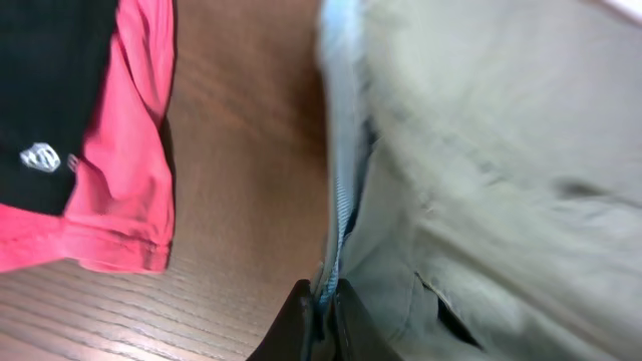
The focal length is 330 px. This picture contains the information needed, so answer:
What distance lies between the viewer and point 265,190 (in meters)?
0.252

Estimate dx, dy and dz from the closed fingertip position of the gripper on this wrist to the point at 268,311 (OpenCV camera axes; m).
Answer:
(-0.039, 0.061, 0.141)

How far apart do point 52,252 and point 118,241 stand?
46 millimetres

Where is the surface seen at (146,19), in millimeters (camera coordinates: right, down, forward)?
(-129, -118, 236)

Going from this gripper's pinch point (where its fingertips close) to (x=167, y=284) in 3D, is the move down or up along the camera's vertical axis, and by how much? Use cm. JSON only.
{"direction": "down", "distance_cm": 3.7}

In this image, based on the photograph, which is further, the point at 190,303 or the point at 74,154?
the point at 190,303

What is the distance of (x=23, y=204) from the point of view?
19.0 centimetres

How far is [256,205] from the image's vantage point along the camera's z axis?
24.8 centimetres

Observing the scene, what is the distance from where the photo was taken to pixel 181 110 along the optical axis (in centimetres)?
24.4

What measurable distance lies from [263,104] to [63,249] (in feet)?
0.532

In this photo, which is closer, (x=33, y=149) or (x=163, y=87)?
(x=33, y=149)

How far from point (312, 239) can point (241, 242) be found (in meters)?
0.054

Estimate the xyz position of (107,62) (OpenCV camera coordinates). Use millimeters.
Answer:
(-149, -82, 222)

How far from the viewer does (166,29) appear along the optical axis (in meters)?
0.240

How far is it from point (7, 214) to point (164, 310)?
109 millimetres

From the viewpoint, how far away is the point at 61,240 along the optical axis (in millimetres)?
184

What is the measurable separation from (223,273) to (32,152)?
0.454 ft

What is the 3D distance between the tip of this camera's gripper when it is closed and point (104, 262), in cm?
15.7

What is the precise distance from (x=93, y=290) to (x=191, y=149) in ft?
0.366

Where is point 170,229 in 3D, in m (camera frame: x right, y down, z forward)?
(-0.105, 0.033, 0.222)

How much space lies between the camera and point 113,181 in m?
0.208

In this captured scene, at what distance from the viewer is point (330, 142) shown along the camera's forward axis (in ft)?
0.898

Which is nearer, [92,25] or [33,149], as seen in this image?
[33,149]

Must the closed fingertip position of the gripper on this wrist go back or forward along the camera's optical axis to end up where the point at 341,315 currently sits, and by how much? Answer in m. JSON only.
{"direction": "back", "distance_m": 0.025}

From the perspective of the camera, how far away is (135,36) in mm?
227
